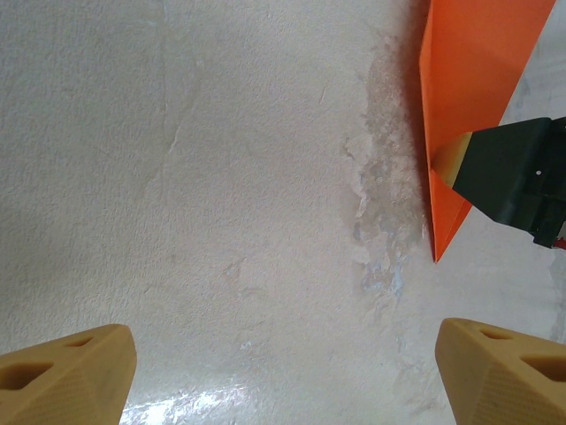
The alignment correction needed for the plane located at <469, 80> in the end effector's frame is 0.131 m right and 0.049 m up.
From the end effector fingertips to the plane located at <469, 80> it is 0.234 m.
